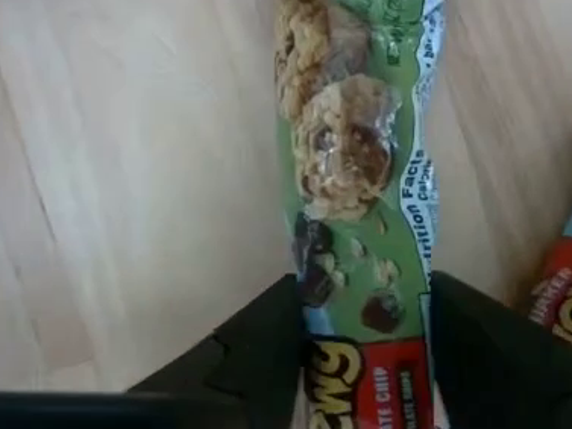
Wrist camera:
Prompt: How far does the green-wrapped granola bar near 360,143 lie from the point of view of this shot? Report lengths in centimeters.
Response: 8.5

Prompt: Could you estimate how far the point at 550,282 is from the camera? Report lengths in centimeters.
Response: 10.1

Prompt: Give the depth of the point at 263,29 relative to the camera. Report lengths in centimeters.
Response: 10.7

